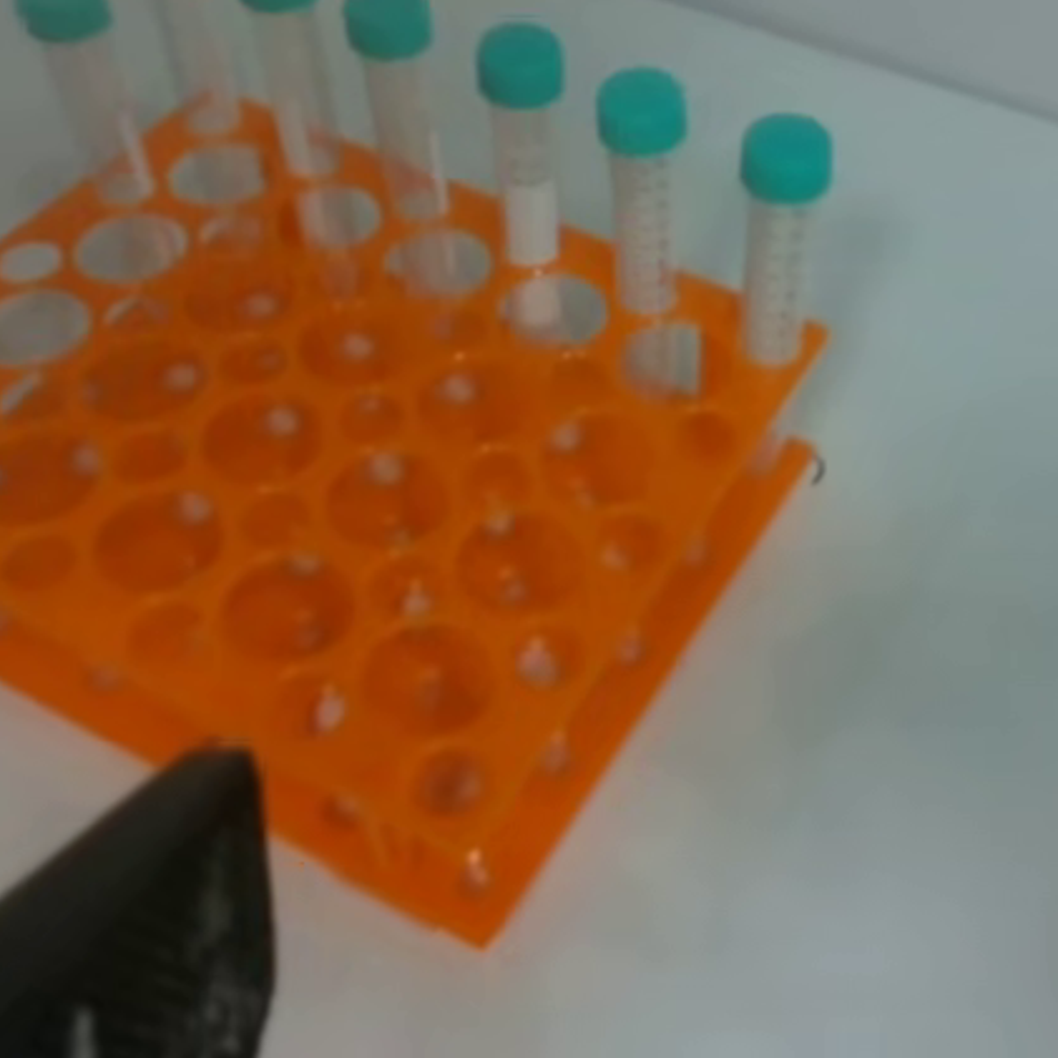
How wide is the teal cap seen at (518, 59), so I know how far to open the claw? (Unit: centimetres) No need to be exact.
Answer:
roughly 2 cm
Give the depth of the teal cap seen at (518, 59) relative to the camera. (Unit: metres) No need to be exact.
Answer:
roughly 0.35 m
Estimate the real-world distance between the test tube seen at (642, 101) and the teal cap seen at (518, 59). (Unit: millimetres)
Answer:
roughly 33 mm
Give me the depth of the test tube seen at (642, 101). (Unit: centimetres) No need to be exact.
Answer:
roughly 33 cm
